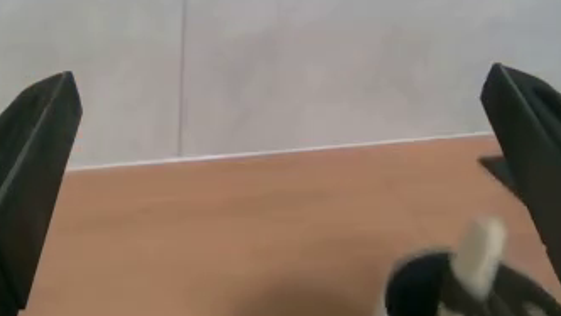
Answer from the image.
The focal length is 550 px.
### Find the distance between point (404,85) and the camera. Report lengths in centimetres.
Depth: 101.6 cm.

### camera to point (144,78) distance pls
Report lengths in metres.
Around 0.826 m.

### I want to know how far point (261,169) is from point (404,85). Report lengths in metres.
0.323 m

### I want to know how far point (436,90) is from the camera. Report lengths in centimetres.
Approximately 104.9 cm.

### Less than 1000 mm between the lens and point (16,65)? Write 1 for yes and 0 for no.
1

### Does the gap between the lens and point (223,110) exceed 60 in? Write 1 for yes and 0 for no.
0

